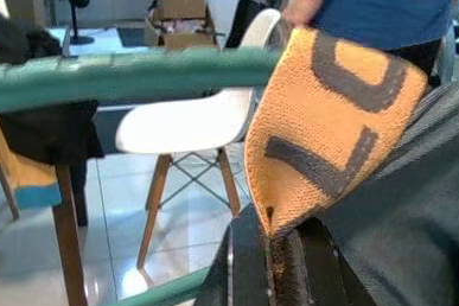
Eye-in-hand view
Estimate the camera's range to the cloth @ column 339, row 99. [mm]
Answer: 81 mm.
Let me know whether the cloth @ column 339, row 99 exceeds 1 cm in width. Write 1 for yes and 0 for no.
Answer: 1
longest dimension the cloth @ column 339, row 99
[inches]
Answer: 1.4 in.
